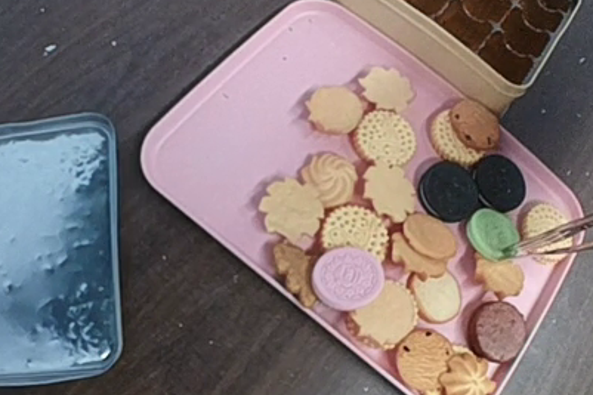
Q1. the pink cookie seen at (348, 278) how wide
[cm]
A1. 4 cm

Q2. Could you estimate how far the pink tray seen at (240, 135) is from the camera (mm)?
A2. 351 mm

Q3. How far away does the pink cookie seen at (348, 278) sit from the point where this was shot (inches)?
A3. 12 in

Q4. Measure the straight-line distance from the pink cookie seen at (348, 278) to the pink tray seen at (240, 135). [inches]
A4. 5 in

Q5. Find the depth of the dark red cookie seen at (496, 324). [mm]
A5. 319 mm

